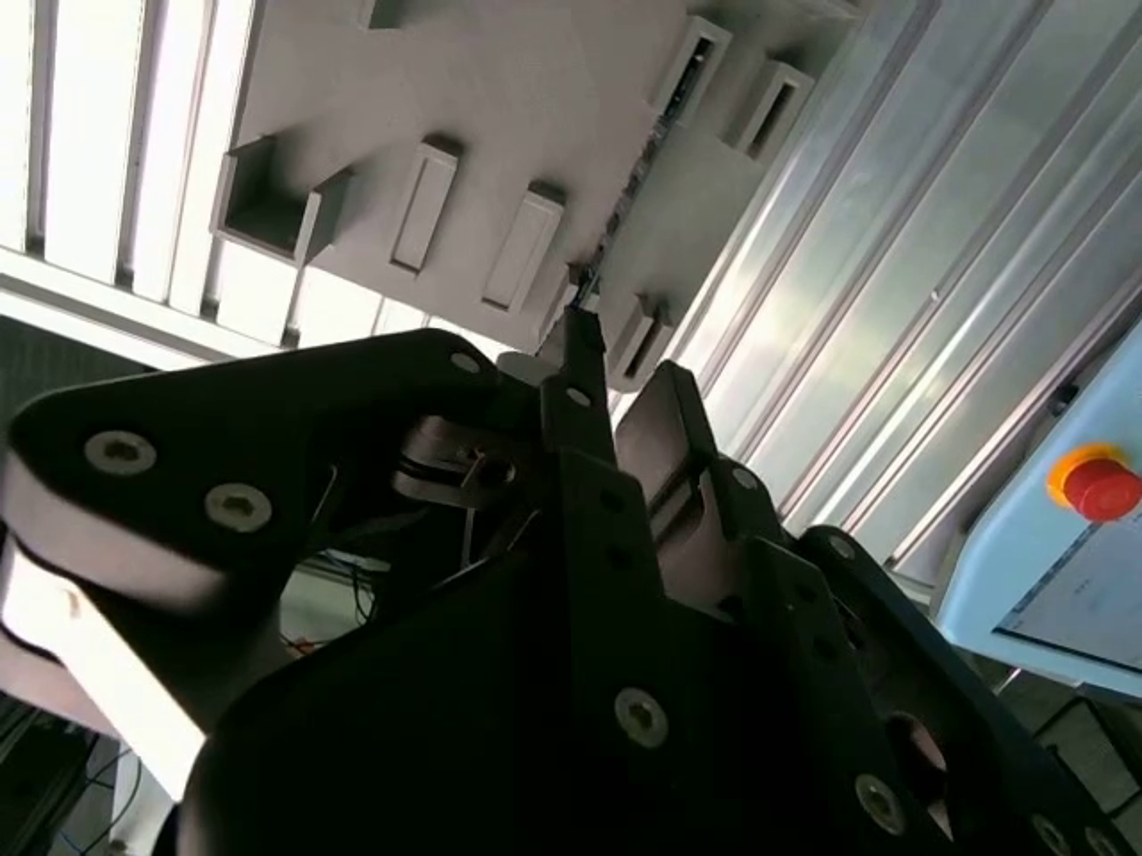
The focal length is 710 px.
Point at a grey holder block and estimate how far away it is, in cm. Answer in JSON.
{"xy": [288, 227], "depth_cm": 29.6}
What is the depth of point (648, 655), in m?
0.074
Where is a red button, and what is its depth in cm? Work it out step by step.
Pixel: (1103, 491)
Edges: (1081, 466), (1127, 512)
Span in the image = sqrt((1127 - 1081)**2 + (512 - 466)**2) = 65 px
Actual span ~ 2.8 cm
Distance = focal length * actual span / span in the image = 710 * 2.8 / 65 = 30.6 cm
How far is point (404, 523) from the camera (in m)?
0.109
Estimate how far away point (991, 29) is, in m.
0.274
